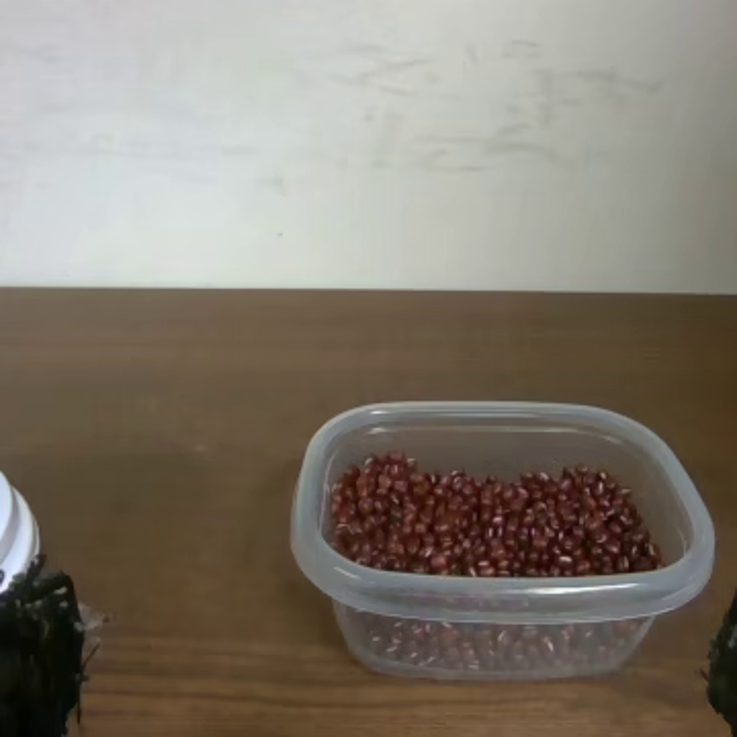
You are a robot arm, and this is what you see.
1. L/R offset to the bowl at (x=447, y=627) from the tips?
Right 1.4 cm.
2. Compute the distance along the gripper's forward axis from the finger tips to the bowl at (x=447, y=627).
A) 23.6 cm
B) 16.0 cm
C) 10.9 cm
C) 10.9 cm
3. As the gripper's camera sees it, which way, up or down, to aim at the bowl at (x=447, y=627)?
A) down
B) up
A) down
